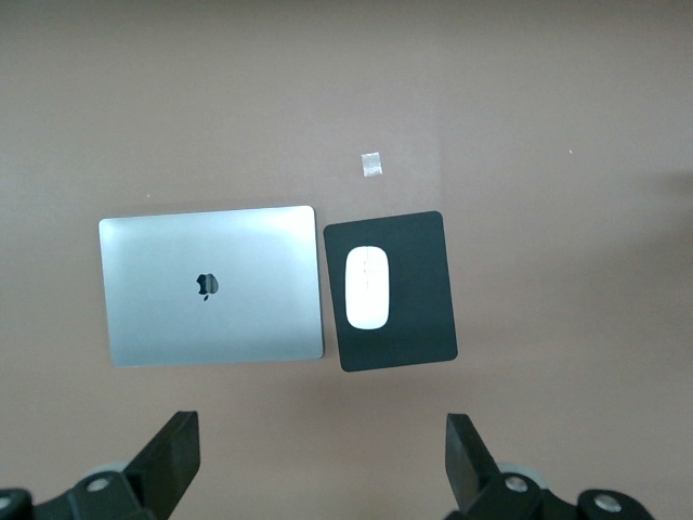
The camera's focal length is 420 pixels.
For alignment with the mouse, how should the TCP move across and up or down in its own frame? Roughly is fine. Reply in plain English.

Move 3 cm right and 1 cm up to align with the mouse.

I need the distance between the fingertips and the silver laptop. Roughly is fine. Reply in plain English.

The gap is 45 cm.

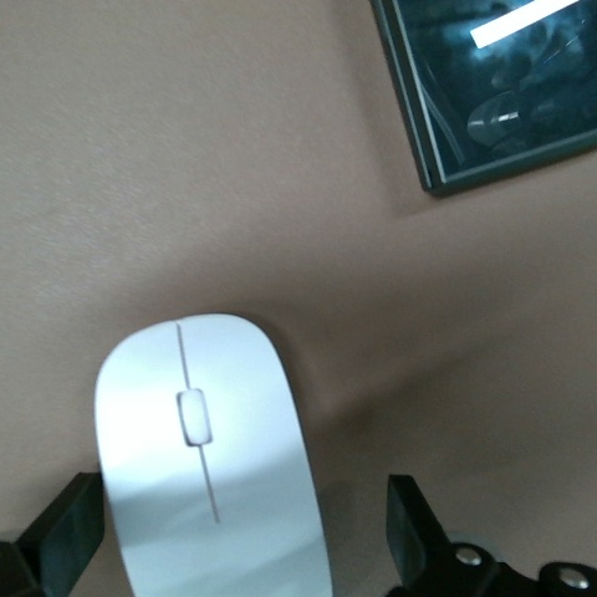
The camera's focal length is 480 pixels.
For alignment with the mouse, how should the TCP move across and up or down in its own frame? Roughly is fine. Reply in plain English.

Move 1 cm left and 2 cm up to align with the mouse.

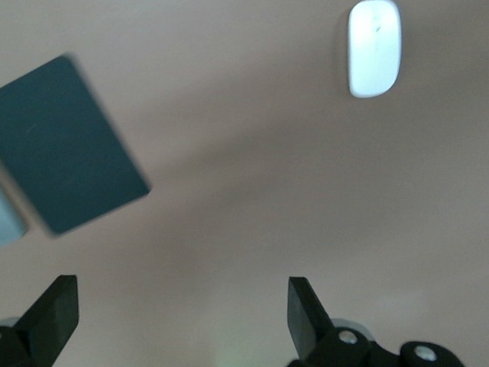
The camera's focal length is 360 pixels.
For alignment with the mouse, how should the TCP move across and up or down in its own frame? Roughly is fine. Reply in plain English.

Move 20 cm right and 19 cm up to align with the mouse.

